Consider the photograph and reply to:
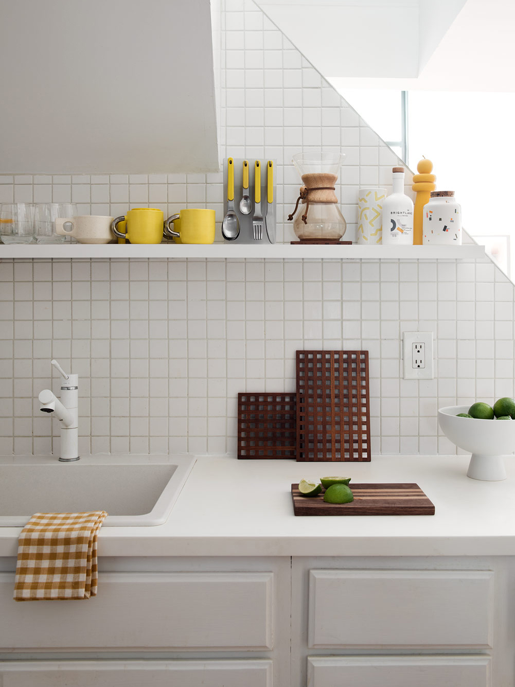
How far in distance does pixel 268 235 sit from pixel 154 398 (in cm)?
56

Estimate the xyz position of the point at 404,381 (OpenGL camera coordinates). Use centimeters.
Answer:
(43, -11, -161)

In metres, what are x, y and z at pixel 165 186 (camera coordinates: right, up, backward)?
(-0.26, 0.44, -1.57)

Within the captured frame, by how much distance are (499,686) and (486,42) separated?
235cm

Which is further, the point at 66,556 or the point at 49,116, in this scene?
the point at 49,116

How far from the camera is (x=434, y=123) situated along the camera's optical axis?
3916 mm

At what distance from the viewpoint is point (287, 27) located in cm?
321

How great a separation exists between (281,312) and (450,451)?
632mm

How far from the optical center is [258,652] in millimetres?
1053

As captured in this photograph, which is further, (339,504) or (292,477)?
(292,477)

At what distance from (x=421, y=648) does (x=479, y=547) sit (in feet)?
0.73

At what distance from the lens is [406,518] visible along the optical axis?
1111mm

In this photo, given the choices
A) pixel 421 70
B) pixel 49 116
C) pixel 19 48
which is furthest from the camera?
pixel 421 70

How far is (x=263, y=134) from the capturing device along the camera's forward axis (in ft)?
5.17

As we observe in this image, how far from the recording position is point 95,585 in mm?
1008

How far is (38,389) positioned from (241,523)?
807 millimetres

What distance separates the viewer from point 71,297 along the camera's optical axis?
1.59m

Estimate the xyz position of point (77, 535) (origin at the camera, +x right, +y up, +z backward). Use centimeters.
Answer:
(-33, -35, -101)

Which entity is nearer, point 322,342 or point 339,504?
point 339,504

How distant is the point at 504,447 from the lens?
50.5 inches

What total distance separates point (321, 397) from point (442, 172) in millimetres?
3010

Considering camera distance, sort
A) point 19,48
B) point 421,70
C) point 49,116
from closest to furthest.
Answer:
1. point 19,48
2. point 49,116
3. point 421,70

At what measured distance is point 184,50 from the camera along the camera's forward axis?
1.21m
